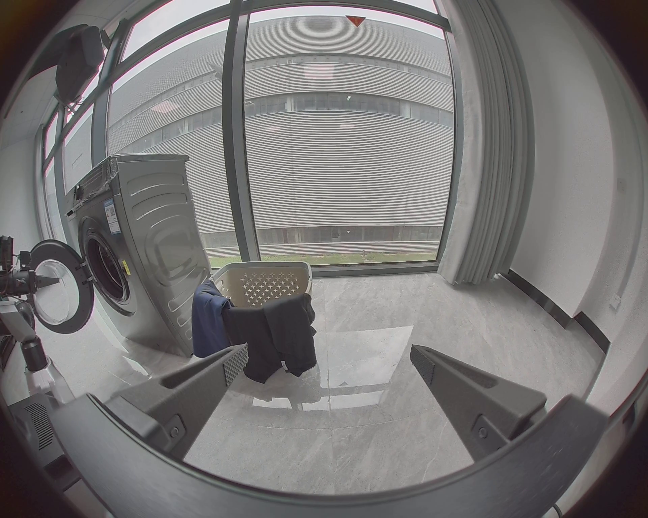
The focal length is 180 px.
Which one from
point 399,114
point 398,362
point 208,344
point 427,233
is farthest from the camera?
point 427,233

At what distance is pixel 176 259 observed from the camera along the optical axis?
586mm

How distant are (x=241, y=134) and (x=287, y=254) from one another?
85.3 centimetres

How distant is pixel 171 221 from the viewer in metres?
0.555

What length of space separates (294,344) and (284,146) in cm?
105.4

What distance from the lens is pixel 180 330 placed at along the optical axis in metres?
0.568

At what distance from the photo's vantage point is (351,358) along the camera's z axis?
0.661 meters

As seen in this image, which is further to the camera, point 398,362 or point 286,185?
point 286,185

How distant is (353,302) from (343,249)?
42.3cm

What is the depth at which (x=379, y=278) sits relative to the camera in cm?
123.0

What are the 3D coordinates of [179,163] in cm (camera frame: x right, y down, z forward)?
(-62.1, -40.8, 55.5)

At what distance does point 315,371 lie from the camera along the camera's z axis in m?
0.613

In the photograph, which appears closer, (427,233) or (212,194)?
(212,194)

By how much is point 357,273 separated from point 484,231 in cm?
92.2

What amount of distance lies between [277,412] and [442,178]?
1614 millimetres

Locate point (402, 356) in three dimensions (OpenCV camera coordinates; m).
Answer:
(0.333, 0.420, 0.650)

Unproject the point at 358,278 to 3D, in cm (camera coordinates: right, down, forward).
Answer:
(24.4, 14.5, 123.6)

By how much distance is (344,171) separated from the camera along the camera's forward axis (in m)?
1.031

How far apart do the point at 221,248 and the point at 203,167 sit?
0.590 meters

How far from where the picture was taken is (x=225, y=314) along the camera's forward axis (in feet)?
1.551

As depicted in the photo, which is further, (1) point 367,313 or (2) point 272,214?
(2) point 272,214

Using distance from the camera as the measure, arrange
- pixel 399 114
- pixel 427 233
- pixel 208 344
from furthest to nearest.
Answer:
pixel 427 233 > pixel 399 114 > pixel 208 344

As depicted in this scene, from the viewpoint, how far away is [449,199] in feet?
3.683
